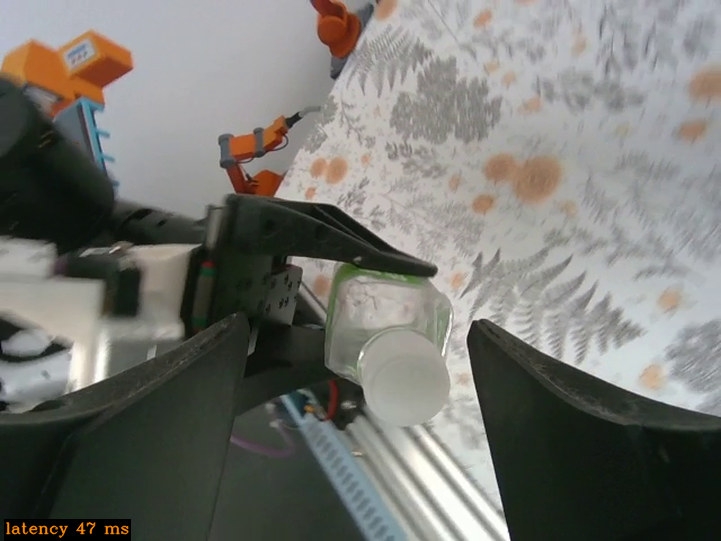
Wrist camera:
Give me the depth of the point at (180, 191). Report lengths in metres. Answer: Around 0.677 m.
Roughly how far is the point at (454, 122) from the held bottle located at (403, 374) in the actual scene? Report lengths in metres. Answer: Just about 0.400 m.
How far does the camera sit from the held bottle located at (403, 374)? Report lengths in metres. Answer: I'd estimate 0.157 m.
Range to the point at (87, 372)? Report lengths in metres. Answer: 0.131 m or so.
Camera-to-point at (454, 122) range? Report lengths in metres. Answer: I'd estimate 0.492 m.
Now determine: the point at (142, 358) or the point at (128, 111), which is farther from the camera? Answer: Looks like the point at (128, 111).
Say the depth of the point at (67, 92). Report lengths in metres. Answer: Roughly 0.532 m.
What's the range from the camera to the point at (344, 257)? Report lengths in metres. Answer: Roughly 0.219 m.
